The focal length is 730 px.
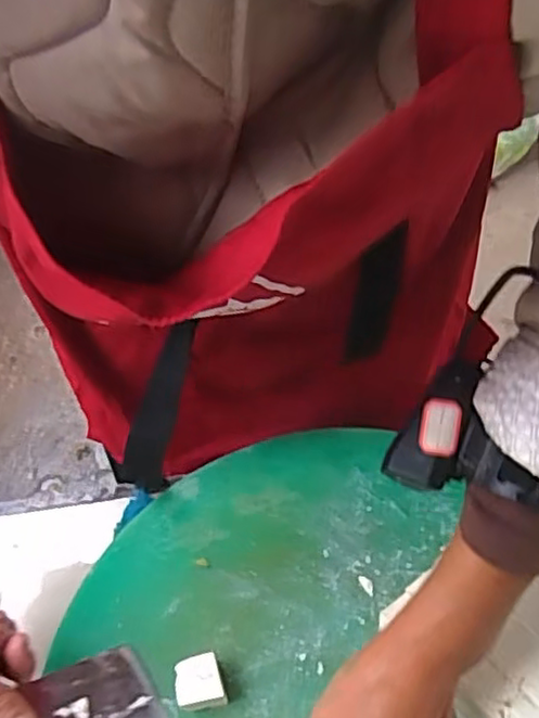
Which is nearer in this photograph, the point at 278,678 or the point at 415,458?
the point at 415,458

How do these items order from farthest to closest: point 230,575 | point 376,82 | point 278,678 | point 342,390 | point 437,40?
point 342,390, point 230,575, point 278,678, point 376,82, point 437,40

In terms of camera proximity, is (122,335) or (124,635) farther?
(122,335)

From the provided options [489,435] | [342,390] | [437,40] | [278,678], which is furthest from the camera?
[342,390]

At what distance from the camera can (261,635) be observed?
1.606 feet

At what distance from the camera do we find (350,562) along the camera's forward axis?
0.519 metres

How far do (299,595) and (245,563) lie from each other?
1.86 inches

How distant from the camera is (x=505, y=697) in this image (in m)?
0.399

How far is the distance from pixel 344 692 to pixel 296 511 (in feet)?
0.624

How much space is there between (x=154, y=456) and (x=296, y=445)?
13.0 centimetres

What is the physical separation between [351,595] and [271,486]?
0.107 meters

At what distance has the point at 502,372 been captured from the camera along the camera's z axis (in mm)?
358

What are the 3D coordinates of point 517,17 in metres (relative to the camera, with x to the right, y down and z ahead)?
(0.068, -0.092, 0.203)

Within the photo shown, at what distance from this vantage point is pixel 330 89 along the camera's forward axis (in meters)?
0.256

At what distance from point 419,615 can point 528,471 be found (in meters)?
0.093

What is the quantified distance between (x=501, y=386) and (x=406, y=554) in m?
0.208

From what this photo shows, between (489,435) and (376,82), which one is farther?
(489,435)

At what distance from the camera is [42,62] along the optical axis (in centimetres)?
21.3

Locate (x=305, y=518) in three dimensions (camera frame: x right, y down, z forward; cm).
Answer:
(2.7, 12.2, 54.5)

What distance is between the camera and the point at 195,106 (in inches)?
8.46

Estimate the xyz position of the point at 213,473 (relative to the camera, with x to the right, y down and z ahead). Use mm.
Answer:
(-45, 92, 579)

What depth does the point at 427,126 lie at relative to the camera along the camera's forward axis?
22.9 cm

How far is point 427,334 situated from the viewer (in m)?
0.591
